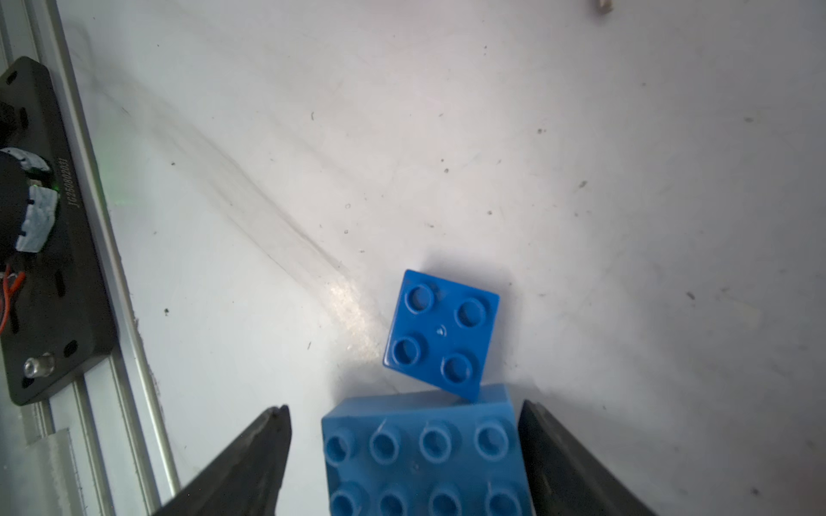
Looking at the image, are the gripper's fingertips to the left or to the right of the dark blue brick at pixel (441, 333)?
left
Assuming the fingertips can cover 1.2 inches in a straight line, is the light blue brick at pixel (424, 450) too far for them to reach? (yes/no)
no
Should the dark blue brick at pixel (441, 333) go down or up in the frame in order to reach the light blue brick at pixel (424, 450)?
down
